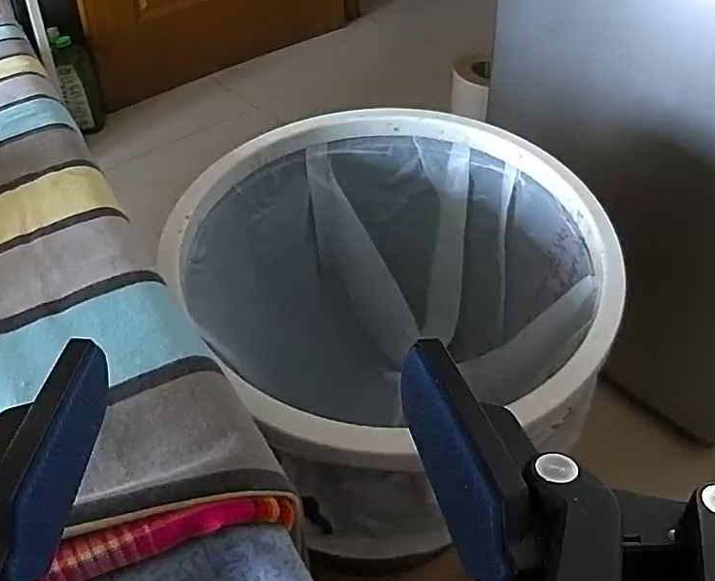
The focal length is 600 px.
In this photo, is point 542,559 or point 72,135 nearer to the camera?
point 542,559

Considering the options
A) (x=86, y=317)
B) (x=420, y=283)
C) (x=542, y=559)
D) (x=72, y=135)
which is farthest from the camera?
(x=420, y=283)

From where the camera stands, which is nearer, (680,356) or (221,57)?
(680,356)

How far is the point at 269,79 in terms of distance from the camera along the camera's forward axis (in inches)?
55.40

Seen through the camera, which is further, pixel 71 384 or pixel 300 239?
pixel 300 239

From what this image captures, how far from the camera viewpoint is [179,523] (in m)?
0.152

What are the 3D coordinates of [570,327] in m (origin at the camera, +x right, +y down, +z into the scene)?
(0.114, 0.022, 0.306)

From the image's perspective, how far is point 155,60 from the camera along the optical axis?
4.261 feet

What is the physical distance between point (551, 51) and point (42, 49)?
0.976 meters

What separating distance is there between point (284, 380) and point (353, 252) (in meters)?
0.102

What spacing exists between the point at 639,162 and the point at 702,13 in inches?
7.03

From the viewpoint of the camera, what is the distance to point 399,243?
430mm

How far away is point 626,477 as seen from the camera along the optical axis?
0.686 metres

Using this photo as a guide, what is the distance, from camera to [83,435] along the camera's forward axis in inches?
3.90

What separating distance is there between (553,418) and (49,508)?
7.90 inches

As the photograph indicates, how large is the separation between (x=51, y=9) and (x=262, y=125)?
22.19 inches

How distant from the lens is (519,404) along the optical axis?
233 mm

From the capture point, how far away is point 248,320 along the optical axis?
1.229ft

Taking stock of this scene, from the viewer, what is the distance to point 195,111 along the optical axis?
1.296 metres

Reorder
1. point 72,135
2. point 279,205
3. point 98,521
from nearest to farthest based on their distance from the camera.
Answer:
point 98,521 → point 72,135 → point 279,205

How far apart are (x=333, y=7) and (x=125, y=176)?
834 millimetres

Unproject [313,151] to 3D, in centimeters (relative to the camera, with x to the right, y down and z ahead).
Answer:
(-2.8, -8.9, 37.6)

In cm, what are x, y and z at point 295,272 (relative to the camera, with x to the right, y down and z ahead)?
(-4.3, -1.2, 41.4)
